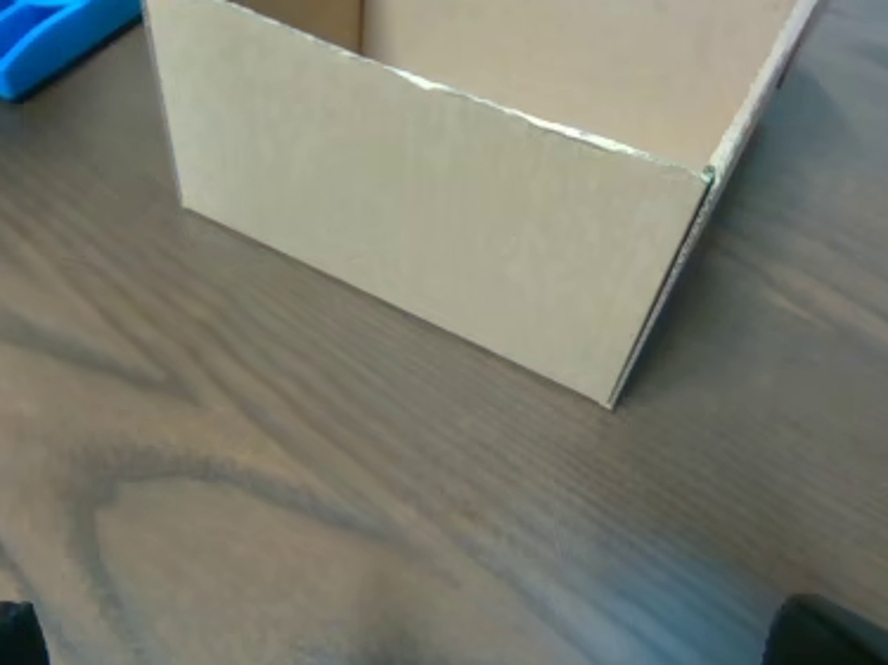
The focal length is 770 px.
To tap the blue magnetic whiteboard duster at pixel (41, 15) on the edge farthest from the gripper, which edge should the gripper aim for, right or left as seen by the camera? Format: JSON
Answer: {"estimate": "left"}
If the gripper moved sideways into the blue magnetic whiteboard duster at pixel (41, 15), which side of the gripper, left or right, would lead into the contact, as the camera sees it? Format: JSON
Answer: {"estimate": "left"}
